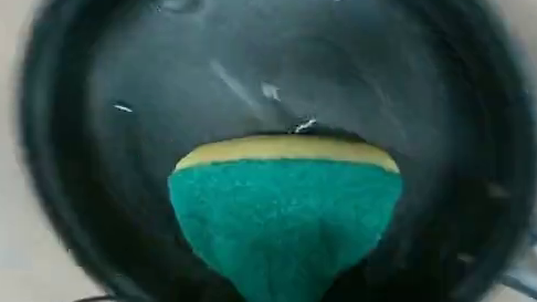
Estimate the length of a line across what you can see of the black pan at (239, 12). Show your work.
Actual span ~ 15.7 cm
Edges: (21, 90), (535, 120)
Apparent span = sqrt((535 - 21)**2 + (120 - 90)**2) = 515 px
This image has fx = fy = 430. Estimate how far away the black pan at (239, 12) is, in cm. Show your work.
Distance from the camera = focal length * actual span / apparent span = 430 * 15.7 / 515 = 13.1 cm
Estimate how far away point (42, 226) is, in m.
0.191
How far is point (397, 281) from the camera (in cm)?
16.2
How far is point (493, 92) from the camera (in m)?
0.125
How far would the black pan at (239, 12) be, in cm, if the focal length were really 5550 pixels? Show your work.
Distance from the camera = focal length * actual span / apparent span = 5550 * 15.7 / 515 = 169.2 cm
